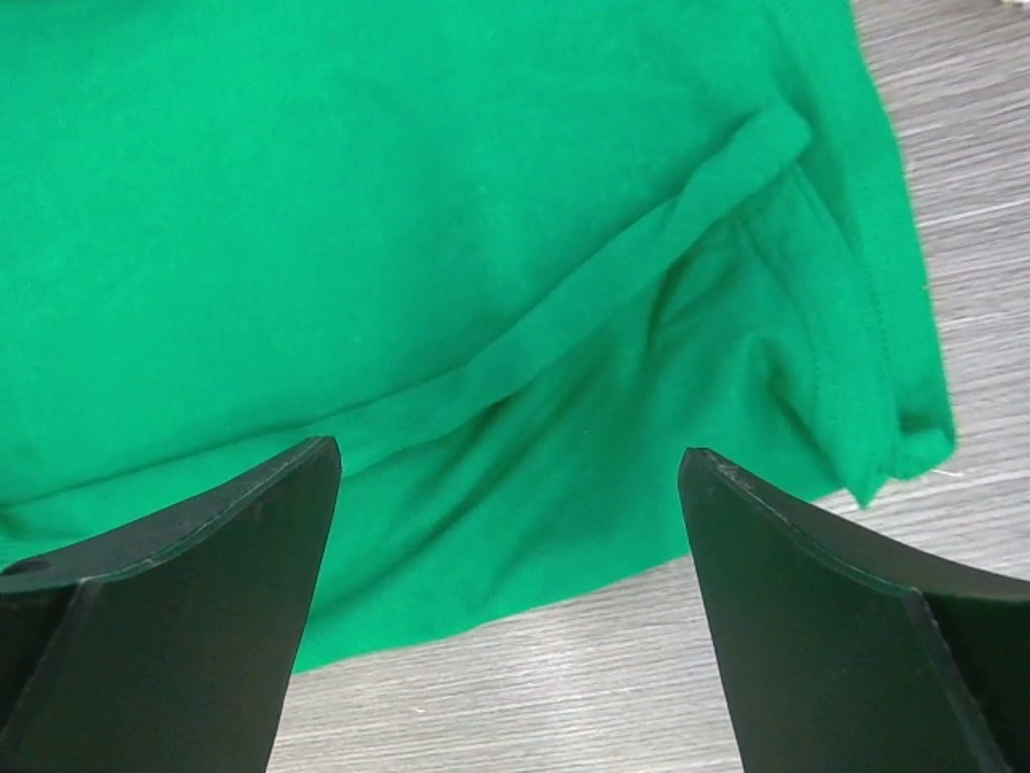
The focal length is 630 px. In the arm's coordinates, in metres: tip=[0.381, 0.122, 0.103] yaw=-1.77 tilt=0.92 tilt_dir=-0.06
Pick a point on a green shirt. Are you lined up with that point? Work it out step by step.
Green shirt: pixel (527, 248)
Where the gripper would land if it went straight down: (552, 441)
Error right in the image ≈ -0.009 m
Error up in the image ≈ 0.072 m
Image right, in the arm's axes = (cos(yaw), sin(yaw)) = (cos(-1.77), sin(-1.77)) = (-0.198, -0.980)
Image up, in the arm's axes = (-sin(yaw), cos(yaw)) = (0.980, -0.198)
Move = error right × image right + error up × image up = -0.009 × (-0.198, -0.980) + 0.072 × (0.980, -0.198) = (0.072, -0.005) m
New position = tip + move = (0.381, 0.122) + (0.072, -0.005) = (0.453, 0.117) m
Length of the move = √(0.072² + (-0.005)²) = 0.072 m
Lined up (within 0.02 m)? 0.072 ≥ 0.02, so no
